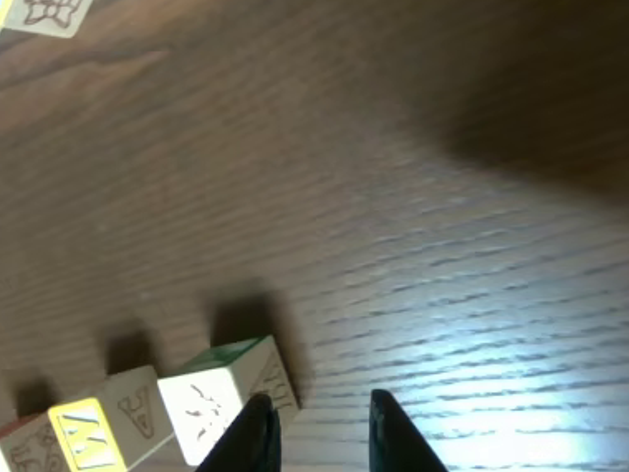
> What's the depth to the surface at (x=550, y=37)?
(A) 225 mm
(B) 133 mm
B
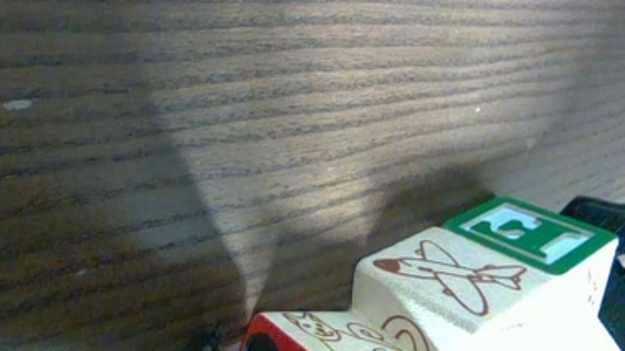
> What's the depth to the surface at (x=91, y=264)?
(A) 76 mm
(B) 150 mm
A
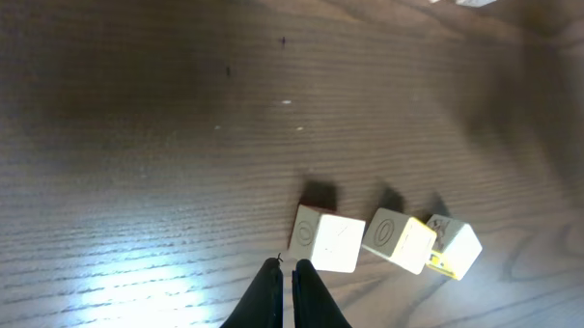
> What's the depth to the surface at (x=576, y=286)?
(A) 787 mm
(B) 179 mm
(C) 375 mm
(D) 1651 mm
C
